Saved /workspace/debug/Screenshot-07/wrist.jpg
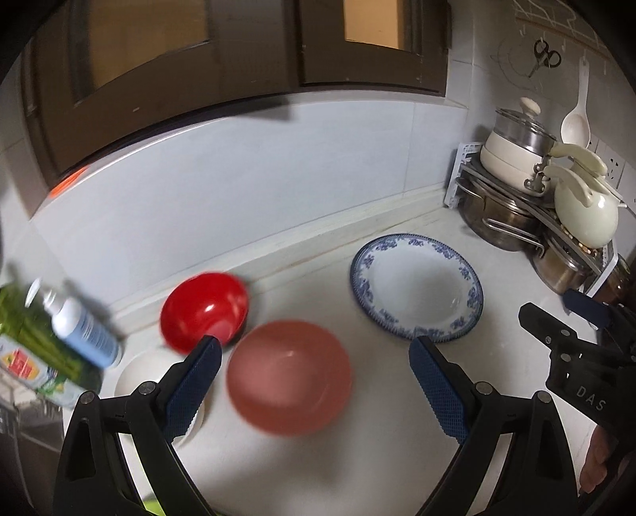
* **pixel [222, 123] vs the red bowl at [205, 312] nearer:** Pixel [222, 123]
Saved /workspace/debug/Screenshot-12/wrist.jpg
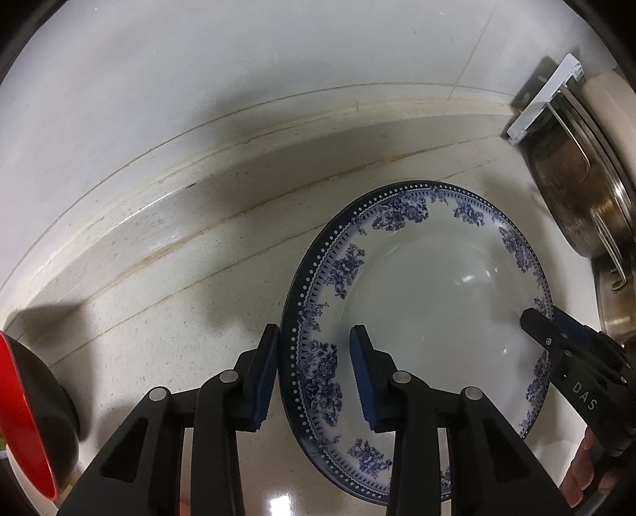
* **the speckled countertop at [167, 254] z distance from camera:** 0.130m
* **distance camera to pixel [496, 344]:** 0.131m
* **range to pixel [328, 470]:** 0.090m
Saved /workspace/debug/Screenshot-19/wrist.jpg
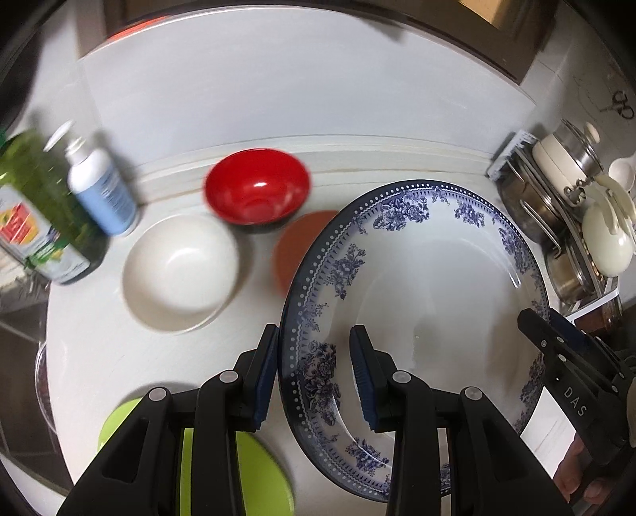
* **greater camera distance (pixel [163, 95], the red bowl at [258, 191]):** The red bowl at [258, 191]
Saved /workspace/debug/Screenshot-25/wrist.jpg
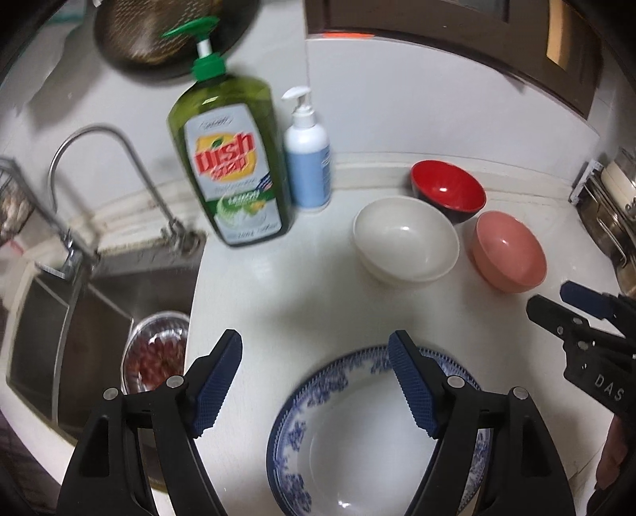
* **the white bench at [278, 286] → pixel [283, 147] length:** 0.172m
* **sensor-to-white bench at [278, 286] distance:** 0.292m
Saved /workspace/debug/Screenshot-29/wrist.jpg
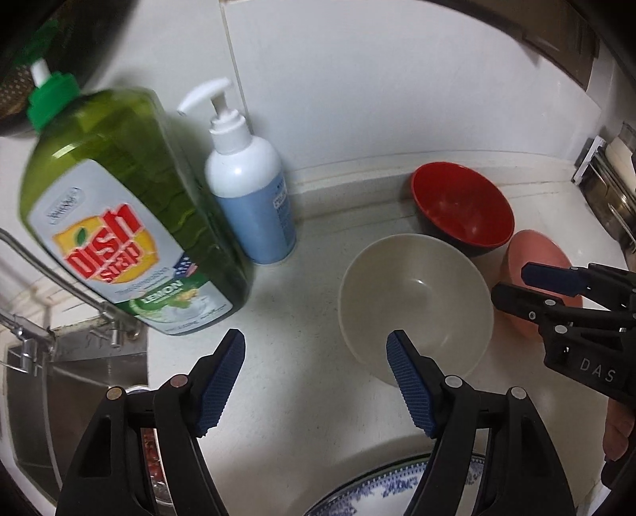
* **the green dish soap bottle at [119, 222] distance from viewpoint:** 0.090m
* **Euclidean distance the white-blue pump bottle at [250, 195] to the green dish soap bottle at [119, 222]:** 0.090m
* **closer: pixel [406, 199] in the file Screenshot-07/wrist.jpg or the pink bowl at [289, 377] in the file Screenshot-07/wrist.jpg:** The pink bowl at [289, 377] in the file Screenshot-07/wrist.jpg
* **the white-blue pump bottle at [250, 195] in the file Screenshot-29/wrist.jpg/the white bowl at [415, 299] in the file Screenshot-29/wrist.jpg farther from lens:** The white bowl
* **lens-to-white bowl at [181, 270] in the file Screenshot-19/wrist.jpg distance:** 0.251m
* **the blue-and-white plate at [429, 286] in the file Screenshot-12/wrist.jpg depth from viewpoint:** 0.135m
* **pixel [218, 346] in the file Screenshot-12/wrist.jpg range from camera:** 0.120m
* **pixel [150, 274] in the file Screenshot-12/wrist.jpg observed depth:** 0.126m
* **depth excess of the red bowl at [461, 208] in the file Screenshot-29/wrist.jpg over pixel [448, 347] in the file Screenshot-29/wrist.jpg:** 0.061m
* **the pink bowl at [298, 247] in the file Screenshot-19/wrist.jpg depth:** 0.248m
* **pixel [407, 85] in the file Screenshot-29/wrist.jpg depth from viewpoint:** 0.170m
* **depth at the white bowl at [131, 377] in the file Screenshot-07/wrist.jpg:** 0.217m
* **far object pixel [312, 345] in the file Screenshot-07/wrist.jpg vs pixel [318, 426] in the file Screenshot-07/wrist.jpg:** Pixel [312, 345] in the file Screenshot-07/wrist.jpg
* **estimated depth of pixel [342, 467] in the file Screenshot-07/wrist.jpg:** 0.191m
